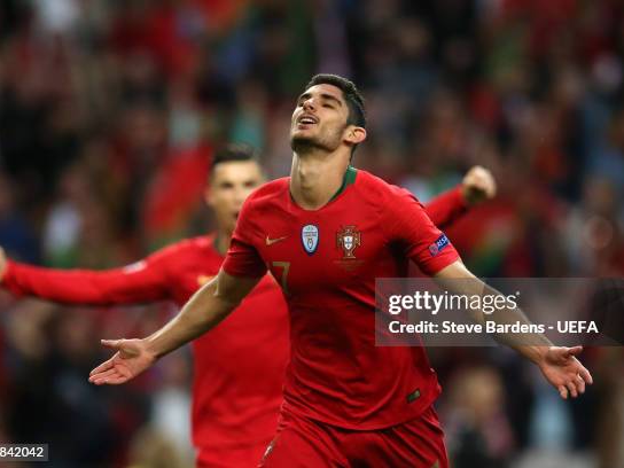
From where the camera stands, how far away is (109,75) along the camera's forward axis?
31797 mm

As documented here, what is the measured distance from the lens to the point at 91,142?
30125 millimetres

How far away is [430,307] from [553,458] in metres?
9.52

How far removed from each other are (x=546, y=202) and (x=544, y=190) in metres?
0.50

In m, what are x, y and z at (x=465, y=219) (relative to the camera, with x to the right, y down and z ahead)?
(1.32, -0.12, 25.16)

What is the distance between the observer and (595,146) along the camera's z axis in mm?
27031

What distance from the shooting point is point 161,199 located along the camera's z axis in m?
28.3

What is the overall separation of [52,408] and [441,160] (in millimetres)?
4774

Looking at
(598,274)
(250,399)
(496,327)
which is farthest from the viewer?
(598,274)

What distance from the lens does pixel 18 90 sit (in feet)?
98.7

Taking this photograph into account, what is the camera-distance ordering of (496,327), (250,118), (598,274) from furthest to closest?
(250,118) → (598,274) → (496,327)

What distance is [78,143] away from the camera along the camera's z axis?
1187 inches

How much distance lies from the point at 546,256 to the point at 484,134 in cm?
291

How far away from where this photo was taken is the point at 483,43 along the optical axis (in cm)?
2987

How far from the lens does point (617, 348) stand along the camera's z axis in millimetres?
22844

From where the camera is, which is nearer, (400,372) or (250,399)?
(400,372)

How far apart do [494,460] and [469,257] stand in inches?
169

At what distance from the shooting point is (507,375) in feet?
76.2

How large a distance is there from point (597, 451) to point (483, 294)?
34.8ft

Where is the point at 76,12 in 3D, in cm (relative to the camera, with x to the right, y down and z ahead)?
(-272, -256, 3362)

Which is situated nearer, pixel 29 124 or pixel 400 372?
pixel 400 372

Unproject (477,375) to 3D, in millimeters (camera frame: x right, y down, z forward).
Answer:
(1226, 1048, 21562)

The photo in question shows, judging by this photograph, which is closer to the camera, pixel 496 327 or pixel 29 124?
pixel 496 327
